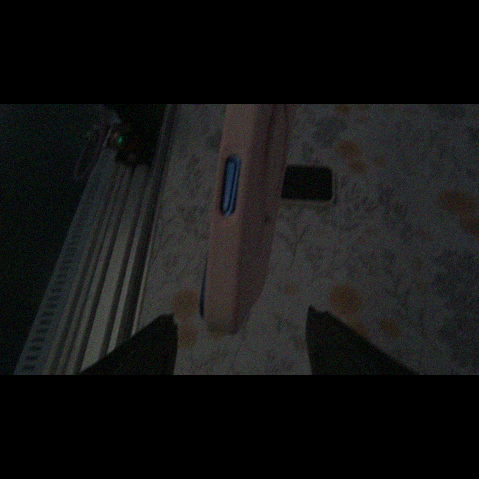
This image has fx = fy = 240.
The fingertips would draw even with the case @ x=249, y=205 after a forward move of 0.8 centimetres.
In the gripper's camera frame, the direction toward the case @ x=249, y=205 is up.
